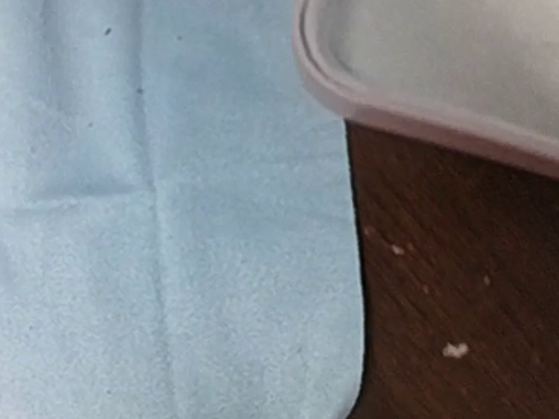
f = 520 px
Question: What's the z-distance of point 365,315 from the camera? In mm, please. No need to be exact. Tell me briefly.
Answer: 98 millimeters or so.

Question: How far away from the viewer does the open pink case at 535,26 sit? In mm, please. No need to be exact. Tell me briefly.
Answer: 96 millimeters from the camera.

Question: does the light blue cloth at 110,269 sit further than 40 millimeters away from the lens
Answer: yes

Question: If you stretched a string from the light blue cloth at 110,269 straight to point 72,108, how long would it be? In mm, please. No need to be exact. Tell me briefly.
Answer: About 35 millimeters, straight-line.

